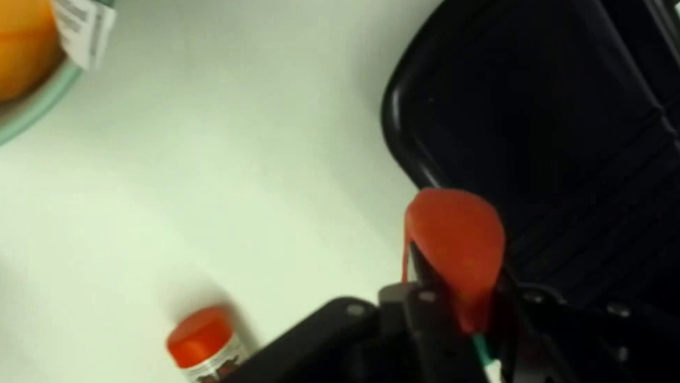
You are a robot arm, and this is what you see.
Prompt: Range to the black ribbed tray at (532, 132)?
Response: 27.6 cm.

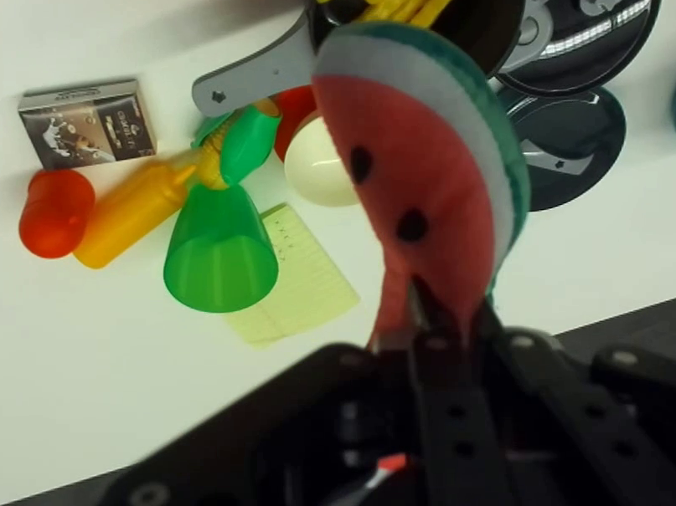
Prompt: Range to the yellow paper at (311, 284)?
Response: 54.4 cm.

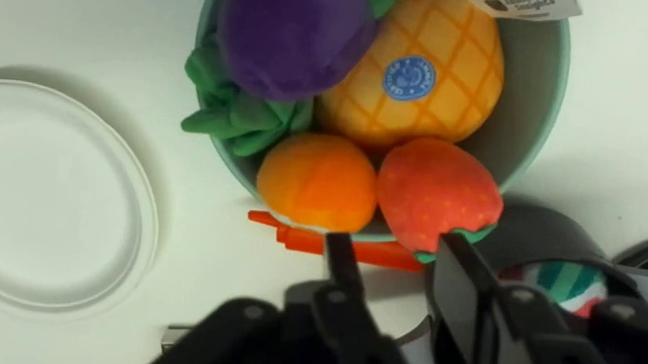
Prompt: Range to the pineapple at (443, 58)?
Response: 26.7 cm.

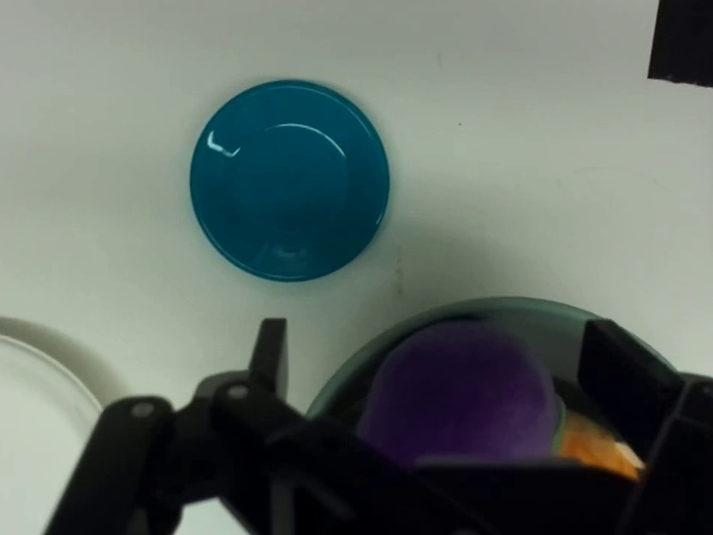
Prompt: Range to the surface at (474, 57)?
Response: 28.4 cm.

